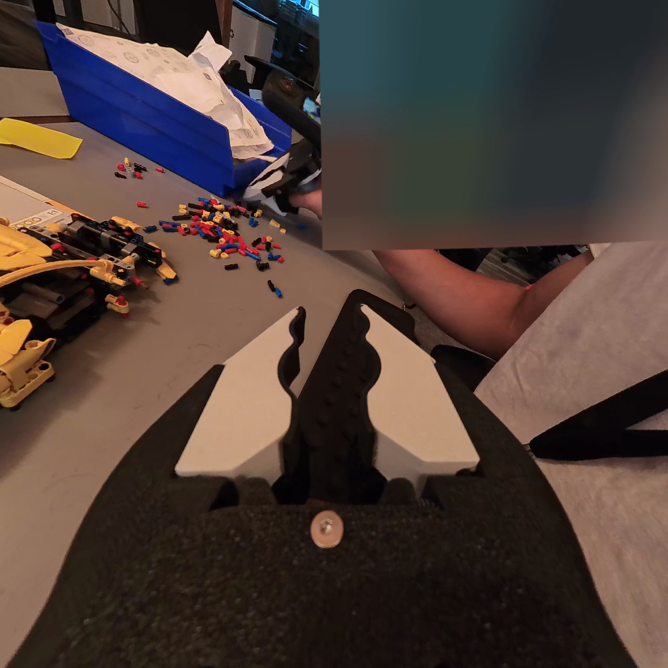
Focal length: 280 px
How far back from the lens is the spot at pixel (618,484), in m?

0.173 m

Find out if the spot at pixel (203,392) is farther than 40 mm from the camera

yes

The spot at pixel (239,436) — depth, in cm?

7.0 cm

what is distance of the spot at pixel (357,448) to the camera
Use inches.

8.9 in

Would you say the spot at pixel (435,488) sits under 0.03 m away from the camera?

no

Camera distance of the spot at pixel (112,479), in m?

0.062 m

